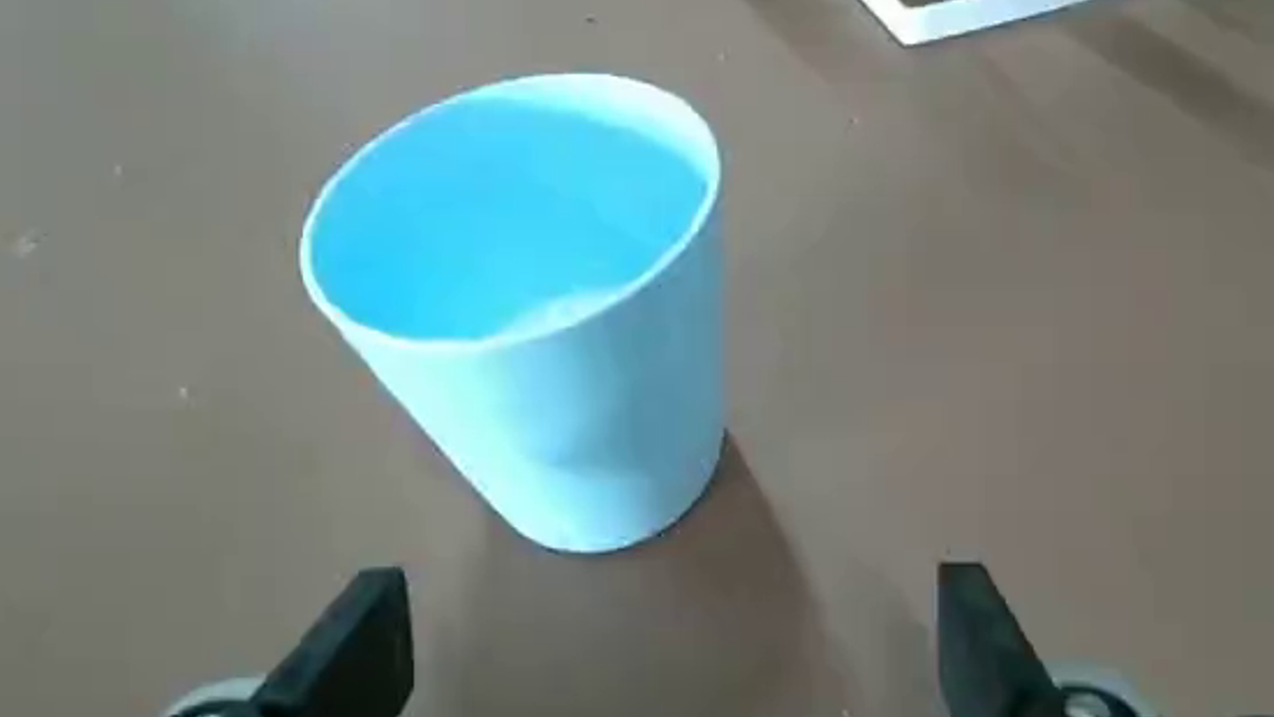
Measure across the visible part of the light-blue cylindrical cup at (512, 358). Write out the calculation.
Real size ≈ 9.8 cm
Endpoints: (508, 82), (515, 529)
Size in pixels = √((515 - 508)² + (529 - 82)²) = 447 px
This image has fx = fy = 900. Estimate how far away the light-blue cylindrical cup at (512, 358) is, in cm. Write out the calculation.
Distance = focal length · real size / size in pixels = 900 · 9.8 / 447 = 19.7 cm
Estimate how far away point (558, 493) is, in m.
0.179
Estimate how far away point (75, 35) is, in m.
0.446
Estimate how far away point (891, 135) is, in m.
0.300
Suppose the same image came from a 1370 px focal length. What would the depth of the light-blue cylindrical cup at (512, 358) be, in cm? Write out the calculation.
Distance = focal length · real size / size in pixels = 1370 · 9.8 / 447 = 30.0 cm
